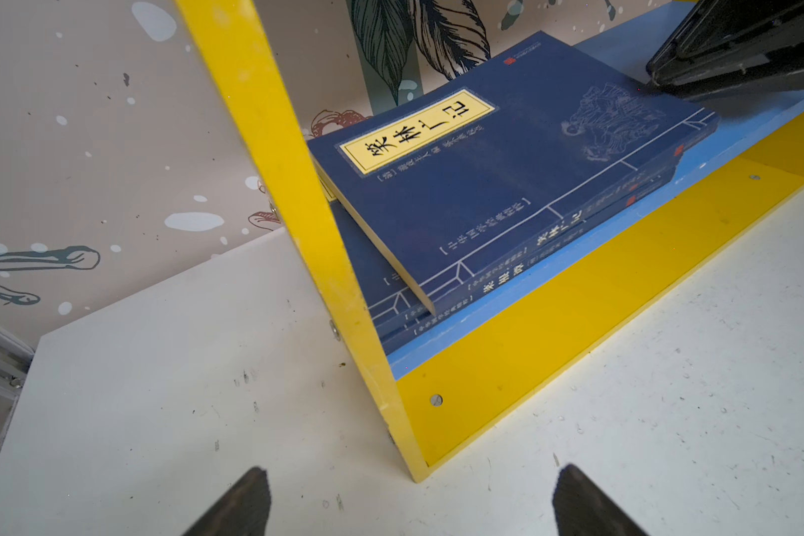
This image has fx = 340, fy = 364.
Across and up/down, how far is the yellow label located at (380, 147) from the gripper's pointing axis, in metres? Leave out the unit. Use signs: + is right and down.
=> -0.014, -0.069
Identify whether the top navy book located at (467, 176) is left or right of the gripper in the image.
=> right
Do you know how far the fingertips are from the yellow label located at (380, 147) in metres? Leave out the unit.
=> 0.160
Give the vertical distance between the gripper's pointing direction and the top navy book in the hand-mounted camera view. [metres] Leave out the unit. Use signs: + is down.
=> -0.058
